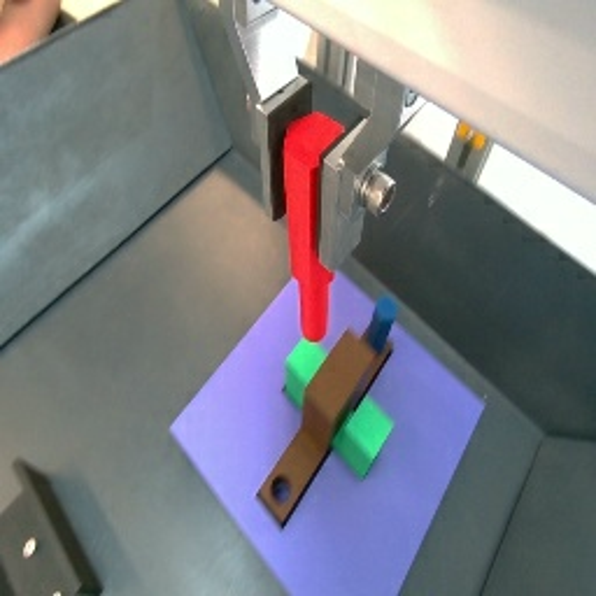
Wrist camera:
Q: Point (117, 71) is how far from the camera? [centimetres] Answer in a sentence.
A: It's about 50.5 cm away.
Q: Depth of point (38, 194) from the viewer? [centimetres] Tell me briefly.
A: 46.6 cm, roughly.
Q: Could you check which is nearer to the camera, point (385, 350) or point (84, 352)? Answer in a sentence.
A: Point (385, 350) is closer.
Q: Which is closer: point (345, 273), point (345, 296)? Answer in a sentence.
A: Point (345, 296) sits closer.
Q: Let me know the depth of point (194, 469). [centimetres] Tell me briefly.
A: 39.8 cm.
Q: Tell me how far it is between point (38, 194) and point (385, 350). [centimetres] Tell me briefly.
A: Around 45.8 cm, point to point.
